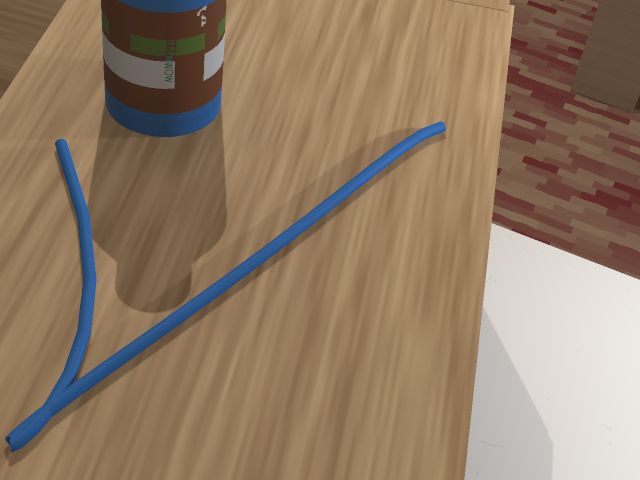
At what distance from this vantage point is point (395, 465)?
436 mm

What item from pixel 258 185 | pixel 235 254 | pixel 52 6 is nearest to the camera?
pixel 235 254

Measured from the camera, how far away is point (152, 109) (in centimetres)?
55.1

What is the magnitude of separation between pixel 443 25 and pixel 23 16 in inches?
12.10

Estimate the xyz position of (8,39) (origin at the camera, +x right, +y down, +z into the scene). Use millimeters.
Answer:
(-226, -145, 796)

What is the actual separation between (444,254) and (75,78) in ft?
0.731

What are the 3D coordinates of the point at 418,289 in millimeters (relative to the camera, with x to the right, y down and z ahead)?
(45, 23, 506)

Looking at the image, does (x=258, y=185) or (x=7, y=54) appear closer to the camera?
(x=258, y=185)

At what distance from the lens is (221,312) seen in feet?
1.586

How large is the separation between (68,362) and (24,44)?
1.347 ft

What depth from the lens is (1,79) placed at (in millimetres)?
824

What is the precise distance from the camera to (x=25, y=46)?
0.795 meters

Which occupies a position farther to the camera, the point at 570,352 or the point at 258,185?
the point at 570,352

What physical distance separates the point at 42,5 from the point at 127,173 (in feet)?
0.909

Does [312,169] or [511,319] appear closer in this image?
[312,169]

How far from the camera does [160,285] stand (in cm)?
49.1

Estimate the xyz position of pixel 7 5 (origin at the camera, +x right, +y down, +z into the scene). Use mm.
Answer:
(-221, -166, 775)

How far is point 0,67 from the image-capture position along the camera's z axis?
81.7cm

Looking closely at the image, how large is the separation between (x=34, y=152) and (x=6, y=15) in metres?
0.276

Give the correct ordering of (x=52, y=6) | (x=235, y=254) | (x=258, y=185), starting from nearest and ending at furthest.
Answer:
(x=235, y=254) → (x=258, y=185) → (x=52, y=6)

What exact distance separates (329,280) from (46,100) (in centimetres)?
18.8

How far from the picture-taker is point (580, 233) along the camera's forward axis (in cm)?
180.7

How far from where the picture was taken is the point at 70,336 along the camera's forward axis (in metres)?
0.465
